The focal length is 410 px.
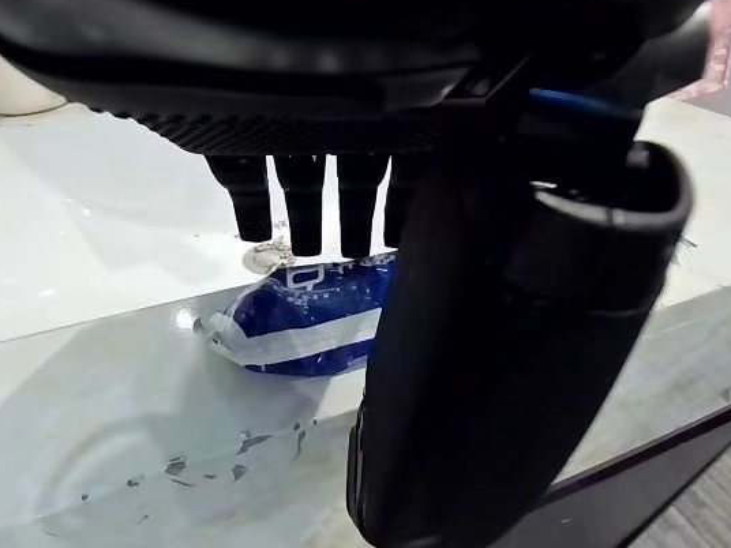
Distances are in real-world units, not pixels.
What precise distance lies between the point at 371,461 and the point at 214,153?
2.52 inches

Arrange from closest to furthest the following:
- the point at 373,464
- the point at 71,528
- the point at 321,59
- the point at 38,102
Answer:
the point at 321,59 → the point at 373,464 → the point at 71,528 → the point at 38,102

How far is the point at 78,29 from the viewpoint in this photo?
4.5 centimetres

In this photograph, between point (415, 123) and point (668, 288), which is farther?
point (668, 288)

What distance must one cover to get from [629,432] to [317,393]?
0.198m

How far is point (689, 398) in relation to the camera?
0.234m

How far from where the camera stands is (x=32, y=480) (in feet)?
0.361

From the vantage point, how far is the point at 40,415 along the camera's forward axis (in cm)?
12.7

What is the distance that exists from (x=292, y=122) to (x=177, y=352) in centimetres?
11.1

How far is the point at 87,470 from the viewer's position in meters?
0.112

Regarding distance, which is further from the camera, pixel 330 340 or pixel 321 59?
pixel 330 340

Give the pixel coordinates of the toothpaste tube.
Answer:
(304, 326)

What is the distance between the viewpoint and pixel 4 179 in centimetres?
34.5

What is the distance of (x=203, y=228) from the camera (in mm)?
440

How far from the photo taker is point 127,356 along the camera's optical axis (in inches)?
5.70

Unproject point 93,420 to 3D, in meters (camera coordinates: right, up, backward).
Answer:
(-0.082, -0.044, -0.125)

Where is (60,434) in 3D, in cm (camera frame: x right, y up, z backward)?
(-8.9, -4.7, -12.1)
